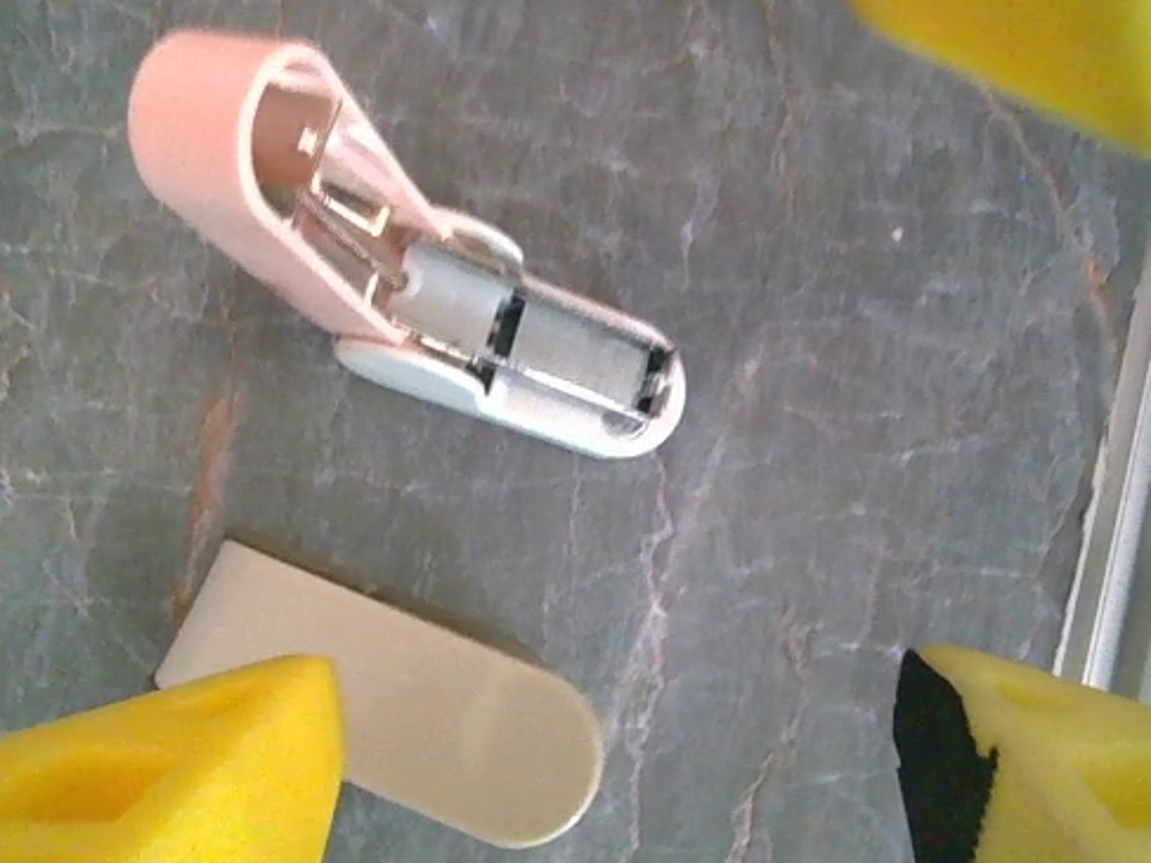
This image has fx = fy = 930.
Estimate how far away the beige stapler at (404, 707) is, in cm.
13.2
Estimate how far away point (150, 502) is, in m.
0.152
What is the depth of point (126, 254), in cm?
15.7
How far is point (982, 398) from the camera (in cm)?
22.3
